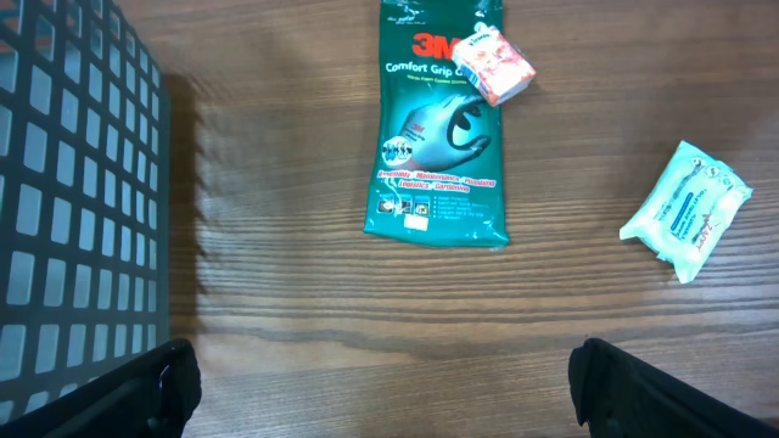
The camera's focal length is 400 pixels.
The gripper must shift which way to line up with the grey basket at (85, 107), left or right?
left
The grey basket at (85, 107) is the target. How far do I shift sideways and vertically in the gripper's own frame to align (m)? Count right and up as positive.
-0.205, 0.024
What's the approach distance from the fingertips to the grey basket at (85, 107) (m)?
0.198
